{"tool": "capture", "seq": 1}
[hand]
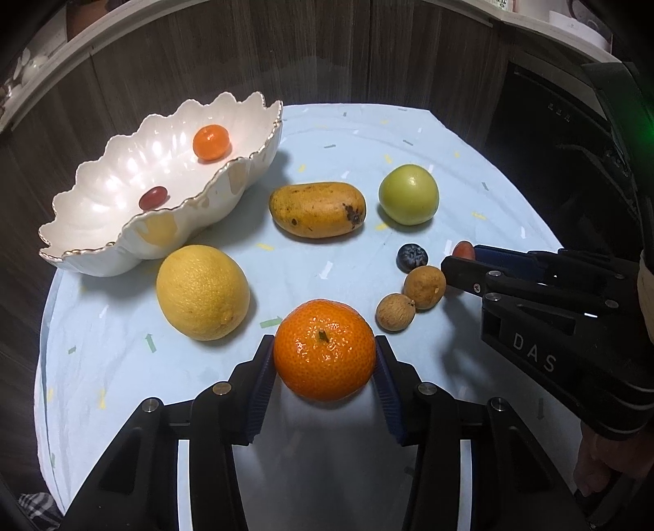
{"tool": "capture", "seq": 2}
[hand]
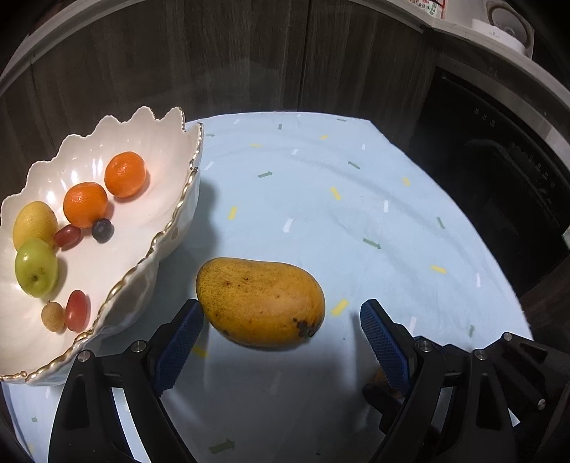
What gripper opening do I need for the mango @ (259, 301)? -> 0.046 m
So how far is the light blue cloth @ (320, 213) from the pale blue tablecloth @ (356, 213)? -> 0.032 m
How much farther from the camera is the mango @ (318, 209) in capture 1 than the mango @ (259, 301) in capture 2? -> 0.062 m
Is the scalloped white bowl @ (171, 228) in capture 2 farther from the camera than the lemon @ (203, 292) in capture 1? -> nope
